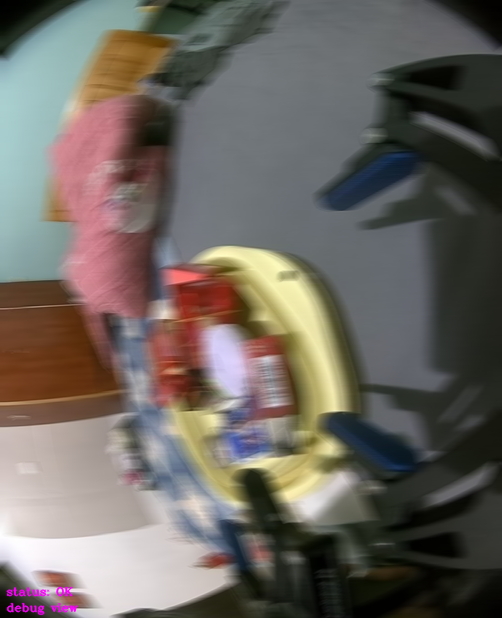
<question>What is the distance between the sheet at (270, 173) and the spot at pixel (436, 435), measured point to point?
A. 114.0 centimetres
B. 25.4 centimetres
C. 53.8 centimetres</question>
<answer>B</answer>
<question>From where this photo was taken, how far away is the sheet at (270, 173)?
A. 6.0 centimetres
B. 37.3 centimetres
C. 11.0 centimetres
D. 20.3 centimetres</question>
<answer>D</answer>
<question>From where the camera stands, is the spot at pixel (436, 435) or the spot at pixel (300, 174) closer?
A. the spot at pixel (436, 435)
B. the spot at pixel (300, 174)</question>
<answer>A</answer>
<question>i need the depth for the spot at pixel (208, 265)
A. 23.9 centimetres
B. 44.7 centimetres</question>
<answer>A</answer>
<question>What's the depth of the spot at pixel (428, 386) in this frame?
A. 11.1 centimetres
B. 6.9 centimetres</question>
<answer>A</answer>
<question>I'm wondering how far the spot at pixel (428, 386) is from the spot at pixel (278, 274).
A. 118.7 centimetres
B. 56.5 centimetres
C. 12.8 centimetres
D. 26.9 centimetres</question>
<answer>C</answer>
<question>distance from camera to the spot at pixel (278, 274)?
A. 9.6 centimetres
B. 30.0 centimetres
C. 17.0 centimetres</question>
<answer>C</answer>
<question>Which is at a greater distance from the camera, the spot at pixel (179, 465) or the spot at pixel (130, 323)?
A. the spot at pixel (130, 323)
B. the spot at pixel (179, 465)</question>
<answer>A</answer>
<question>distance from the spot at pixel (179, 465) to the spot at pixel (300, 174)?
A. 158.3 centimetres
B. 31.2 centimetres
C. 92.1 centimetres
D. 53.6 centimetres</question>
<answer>D</answer>
